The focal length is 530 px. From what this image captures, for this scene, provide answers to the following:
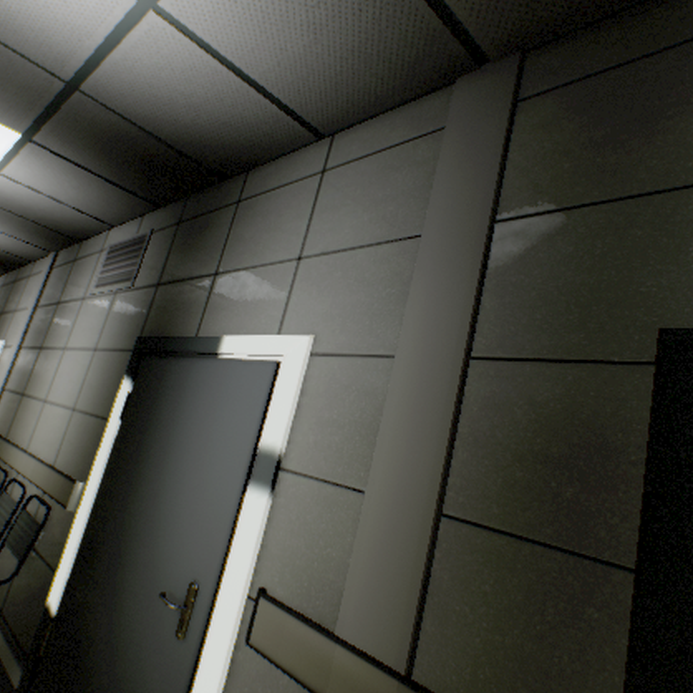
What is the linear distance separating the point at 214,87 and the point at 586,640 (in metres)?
2.64

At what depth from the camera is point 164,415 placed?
3.01 metres

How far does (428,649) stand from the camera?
149 centimetres

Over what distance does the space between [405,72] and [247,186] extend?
4.61 ft

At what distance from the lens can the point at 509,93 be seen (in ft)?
6.20

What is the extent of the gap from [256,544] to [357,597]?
57 centimetres

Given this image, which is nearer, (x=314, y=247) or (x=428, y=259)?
(x=428, y=259)

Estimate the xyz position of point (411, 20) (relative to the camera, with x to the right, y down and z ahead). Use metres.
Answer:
(0.24, -1.20, 1.90)

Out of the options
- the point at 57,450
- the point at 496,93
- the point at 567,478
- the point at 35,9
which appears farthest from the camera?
the point at 57,450

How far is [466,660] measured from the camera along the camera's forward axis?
1.41 metres

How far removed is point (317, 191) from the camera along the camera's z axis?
2672 millimetres

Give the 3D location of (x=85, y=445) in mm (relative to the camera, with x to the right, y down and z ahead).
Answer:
(-1820, 682, 3782)

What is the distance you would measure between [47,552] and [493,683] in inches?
131

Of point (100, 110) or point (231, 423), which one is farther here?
point (100, 110)

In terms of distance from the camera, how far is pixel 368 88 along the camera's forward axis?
2.31m

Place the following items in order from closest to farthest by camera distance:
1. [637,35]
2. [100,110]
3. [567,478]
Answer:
[567,478] → [637,35] → [100,110]

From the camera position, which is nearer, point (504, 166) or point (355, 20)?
point (504, 166)

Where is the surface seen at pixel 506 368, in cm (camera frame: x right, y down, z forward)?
(48, 6, 159)

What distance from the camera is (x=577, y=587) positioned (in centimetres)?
127

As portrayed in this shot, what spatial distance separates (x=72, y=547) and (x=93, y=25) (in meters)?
2.87

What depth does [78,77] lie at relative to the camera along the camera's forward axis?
110 inches

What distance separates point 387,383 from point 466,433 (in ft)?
1.29

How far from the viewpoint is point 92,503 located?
3.33 metres
